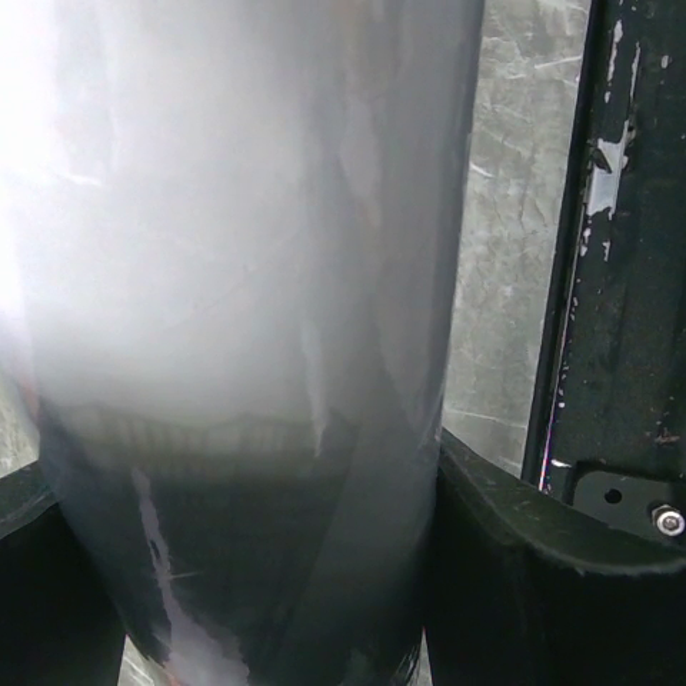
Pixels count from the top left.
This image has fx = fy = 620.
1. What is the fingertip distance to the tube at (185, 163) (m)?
0.101
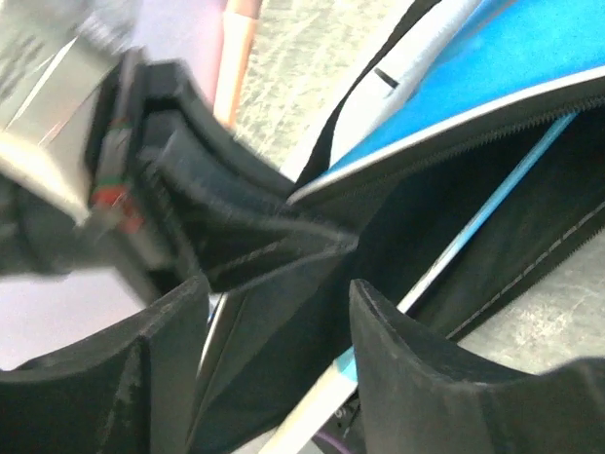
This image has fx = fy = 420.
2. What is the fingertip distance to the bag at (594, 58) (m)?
0.131
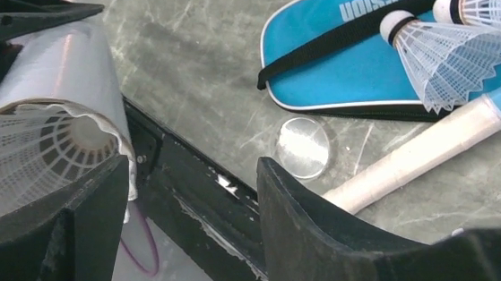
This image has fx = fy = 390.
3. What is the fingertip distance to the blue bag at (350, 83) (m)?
0.225
